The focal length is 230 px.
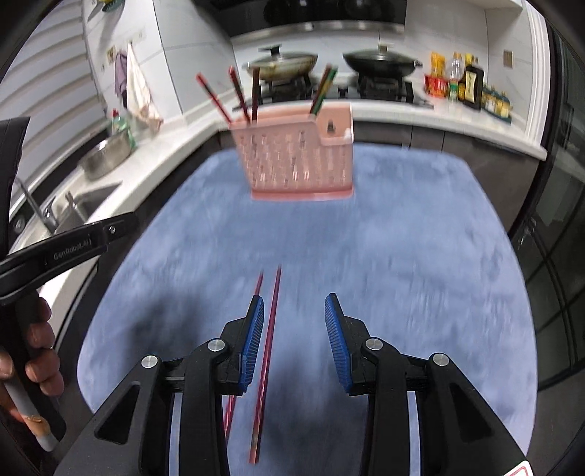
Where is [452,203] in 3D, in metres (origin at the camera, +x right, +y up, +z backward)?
(0.284, 0.076, -0.328)

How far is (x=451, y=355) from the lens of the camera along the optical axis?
18.0 cm

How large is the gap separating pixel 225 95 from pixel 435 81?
102.5 centimetres

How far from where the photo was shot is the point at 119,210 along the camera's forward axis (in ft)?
1.28

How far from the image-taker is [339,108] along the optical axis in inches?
11.96

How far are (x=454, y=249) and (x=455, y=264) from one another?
0.03 m

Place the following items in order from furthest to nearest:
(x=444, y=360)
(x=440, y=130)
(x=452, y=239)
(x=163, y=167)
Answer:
1. (x=440, y=130)
2. (x=163, y=167)
3. (x=452, y=239)
4. (x=444, y=360)

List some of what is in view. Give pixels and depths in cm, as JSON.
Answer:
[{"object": "blue plush mat", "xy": [384, 256], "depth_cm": 28.2}, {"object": "pink perforated plastic utensil holder", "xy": [300, 165], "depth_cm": 33.7}]

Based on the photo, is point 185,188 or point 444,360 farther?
point 185,188

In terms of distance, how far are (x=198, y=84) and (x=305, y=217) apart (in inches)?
33.87

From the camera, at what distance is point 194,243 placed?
355 millimetres

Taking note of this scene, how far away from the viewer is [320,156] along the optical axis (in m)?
0.32

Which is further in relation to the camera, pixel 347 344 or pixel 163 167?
pixel 163 167

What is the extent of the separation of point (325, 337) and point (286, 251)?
13.2 centimetres

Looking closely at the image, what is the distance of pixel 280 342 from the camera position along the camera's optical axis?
0.23 metres

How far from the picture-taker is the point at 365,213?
34.1 centimetres

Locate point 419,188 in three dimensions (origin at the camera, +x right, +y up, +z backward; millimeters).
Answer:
(231, 106, -365)

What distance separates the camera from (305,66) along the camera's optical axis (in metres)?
0.70
